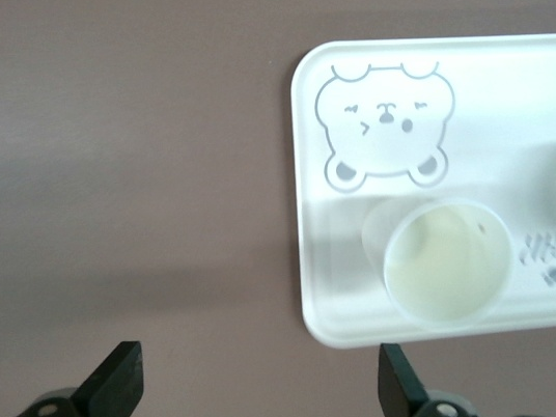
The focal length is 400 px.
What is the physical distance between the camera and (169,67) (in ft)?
0.900

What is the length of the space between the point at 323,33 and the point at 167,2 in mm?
106

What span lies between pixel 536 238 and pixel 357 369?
0.177m

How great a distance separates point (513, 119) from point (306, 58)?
163mm

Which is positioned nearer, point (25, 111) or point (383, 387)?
point (383, 387)

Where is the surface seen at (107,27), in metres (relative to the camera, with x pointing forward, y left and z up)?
(0.268, 0.113, 0.120)

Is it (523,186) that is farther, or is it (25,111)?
(523,186)

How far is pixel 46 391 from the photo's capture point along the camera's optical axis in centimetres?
30.5

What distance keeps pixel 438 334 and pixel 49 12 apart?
0.365 meters

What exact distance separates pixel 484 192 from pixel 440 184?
0.120ft

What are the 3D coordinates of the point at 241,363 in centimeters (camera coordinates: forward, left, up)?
(31.2, 2.9, -12.1)

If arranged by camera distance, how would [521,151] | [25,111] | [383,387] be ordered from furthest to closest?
[521,151]
[25,111]
[383,387]

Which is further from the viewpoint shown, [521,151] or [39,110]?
[521,151]

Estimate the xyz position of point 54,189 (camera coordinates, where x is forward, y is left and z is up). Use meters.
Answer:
(0.282, 0.156, 0.013)

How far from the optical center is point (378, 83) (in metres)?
0.283

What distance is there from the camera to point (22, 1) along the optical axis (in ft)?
0.860

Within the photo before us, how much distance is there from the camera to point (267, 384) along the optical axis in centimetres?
31.6

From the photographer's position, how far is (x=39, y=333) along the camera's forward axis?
0.976ft

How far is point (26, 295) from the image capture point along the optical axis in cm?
29.2

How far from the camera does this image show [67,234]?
0.943 ft

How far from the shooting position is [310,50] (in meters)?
0.278

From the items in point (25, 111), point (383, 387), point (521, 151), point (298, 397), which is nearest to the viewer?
point (383, 387)

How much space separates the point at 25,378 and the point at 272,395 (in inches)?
7.39
